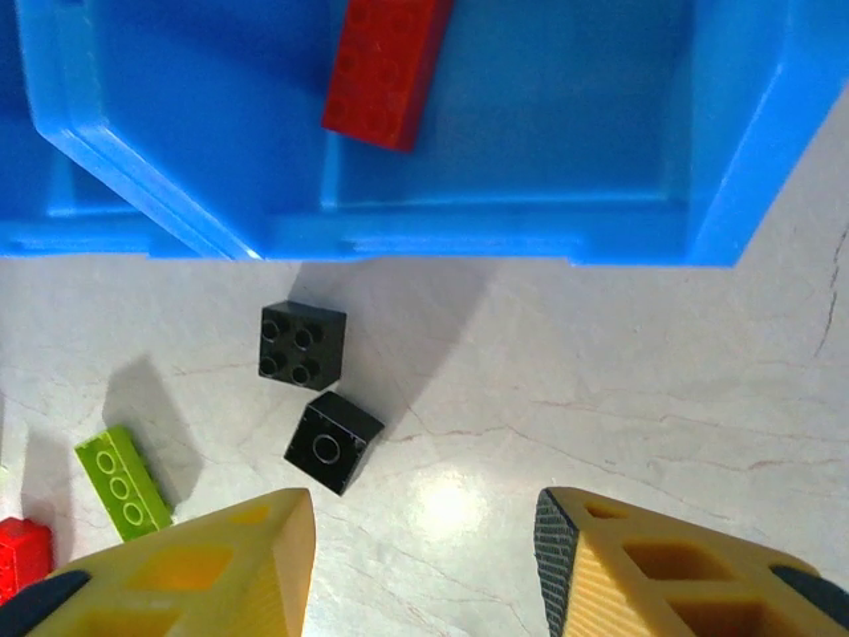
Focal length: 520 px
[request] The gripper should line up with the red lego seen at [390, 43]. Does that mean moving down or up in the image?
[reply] up
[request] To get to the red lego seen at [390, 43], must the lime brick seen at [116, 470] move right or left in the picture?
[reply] right
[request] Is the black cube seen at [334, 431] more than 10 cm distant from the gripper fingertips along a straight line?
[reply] Yes
